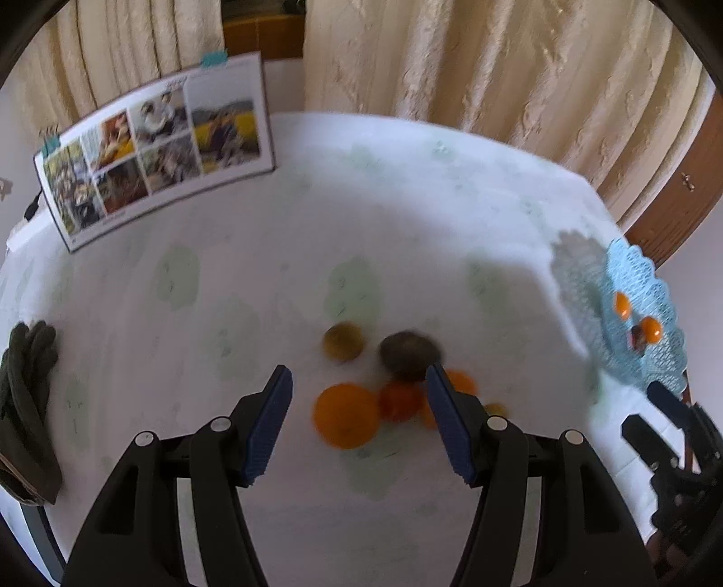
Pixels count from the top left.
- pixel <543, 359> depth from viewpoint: 20.0 cm
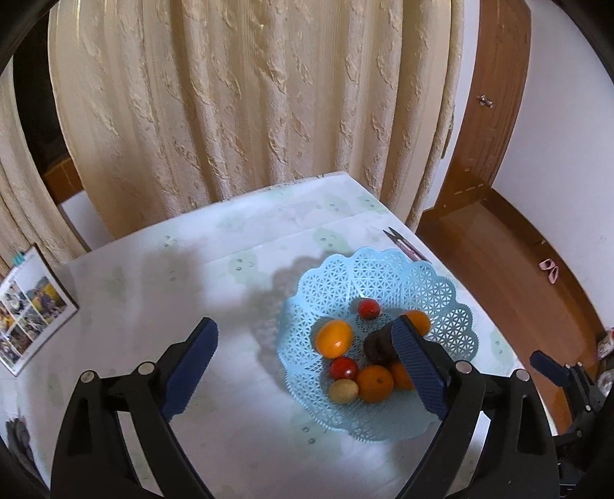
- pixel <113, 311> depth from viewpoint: 26.5 cm
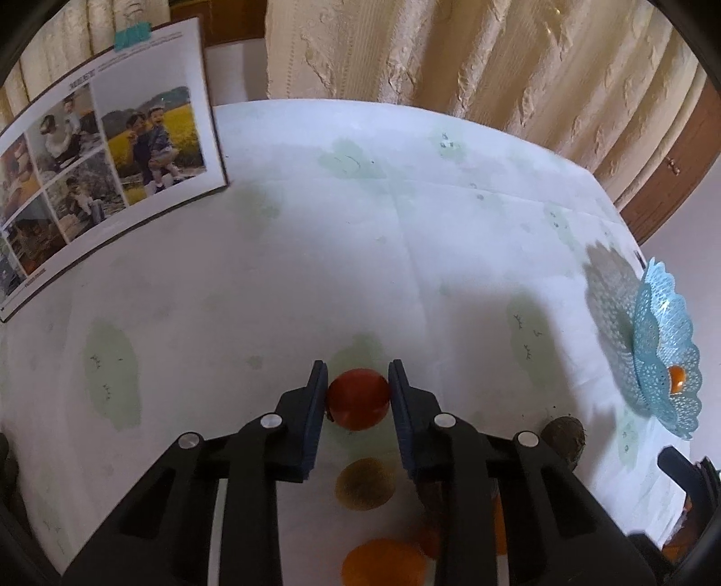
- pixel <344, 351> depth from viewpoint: 14.4 cm
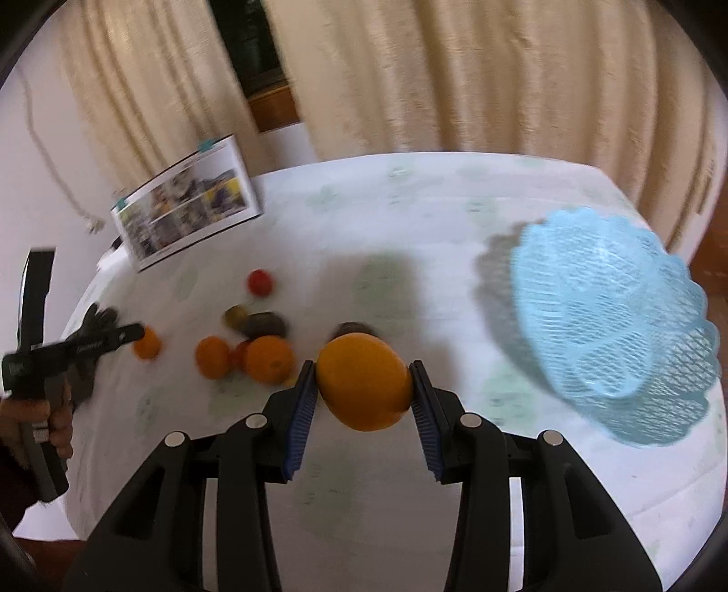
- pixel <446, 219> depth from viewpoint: 30.1 cm
